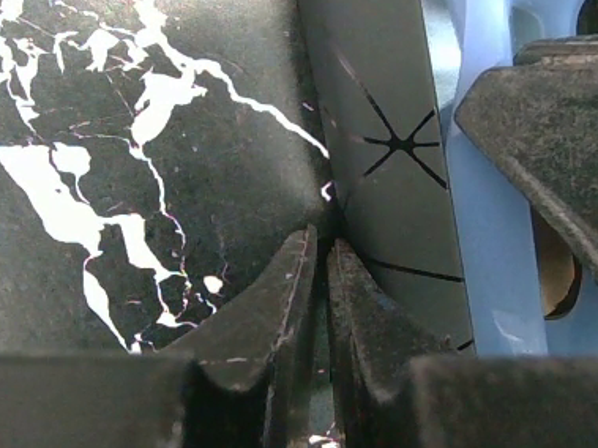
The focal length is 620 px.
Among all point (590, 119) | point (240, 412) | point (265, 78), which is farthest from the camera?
point (265, 78)

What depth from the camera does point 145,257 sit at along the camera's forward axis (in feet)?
0.483

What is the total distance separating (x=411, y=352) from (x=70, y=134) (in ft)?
0.303

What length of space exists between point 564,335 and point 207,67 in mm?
94

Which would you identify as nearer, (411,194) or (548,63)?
(548,63)

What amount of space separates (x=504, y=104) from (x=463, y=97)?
0.011 meters

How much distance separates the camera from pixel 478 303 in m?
0.123

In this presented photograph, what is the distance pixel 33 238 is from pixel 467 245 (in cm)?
9.5

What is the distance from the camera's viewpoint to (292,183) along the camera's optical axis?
0.480ft

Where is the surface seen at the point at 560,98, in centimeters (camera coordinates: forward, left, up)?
(8.7, -3.8, 1.8)

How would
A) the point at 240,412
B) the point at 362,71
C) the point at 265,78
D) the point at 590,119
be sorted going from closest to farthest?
1. the point at 240,412
2. the point at 590,119
3. the point at 362,71
4. the point at 265,78

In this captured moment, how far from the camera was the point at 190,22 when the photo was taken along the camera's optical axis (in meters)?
0.132

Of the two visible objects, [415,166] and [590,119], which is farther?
[415,166]

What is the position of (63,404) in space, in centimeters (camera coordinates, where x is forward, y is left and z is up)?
(3.3, 1.2, -0.9)

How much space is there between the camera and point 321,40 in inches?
4.81

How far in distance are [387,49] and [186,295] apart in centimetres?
7.7

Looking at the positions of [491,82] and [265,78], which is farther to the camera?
[265,78]

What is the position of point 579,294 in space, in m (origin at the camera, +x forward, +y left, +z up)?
(0.122, -0.056, -0.014)

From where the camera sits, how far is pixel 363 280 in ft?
0.367

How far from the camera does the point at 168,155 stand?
14.0 cm

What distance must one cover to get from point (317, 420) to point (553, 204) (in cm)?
9.7

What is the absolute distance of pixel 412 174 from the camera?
11.9 centimetres

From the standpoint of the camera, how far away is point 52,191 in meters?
0.139
